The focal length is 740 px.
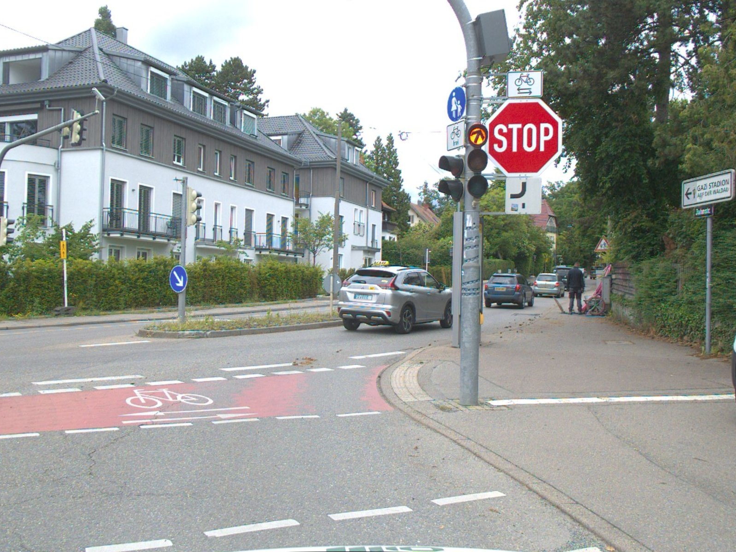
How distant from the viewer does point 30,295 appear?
26053mm

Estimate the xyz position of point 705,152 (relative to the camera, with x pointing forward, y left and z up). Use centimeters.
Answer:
(1507, -675, 236)

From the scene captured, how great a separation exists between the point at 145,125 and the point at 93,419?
32742 mm

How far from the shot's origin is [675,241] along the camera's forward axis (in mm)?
17305

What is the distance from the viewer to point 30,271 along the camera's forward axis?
26066 millimetres

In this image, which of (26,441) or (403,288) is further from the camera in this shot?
(403,288)

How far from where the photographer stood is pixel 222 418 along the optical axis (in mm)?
7779

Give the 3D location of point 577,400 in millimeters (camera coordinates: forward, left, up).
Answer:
(9147, -2545, -1450)

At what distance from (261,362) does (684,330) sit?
9.21 meters

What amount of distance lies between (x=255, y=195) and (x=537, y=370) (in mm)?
38436

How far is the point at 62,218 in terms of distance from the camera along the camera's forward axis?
116ft

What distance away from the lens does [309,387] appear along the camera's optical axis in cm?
1011

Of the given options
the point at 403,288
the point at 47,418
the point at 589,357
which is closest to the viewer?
the point at 47,418

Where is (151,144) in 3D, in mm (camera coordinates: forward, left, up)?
(38601, 11342, 6584)

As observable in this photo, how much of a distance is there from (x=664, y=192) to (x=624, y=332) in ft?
13.3

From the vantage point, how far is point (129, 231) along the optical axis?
35.1 meters

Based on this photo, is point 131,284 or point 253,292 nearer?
point 131,284

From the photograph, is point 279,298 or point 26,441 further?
point 279,298

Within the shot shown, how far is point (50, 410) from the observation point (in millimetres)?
8025

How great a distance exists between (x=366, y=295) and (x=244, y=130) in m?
33.2

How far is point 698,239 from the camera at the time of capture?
15.1m

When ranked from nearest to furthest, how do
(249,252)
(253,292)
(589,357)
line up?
(589,357) → (253,292) → (249,252)

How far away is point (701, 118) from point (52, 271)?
2174 cm
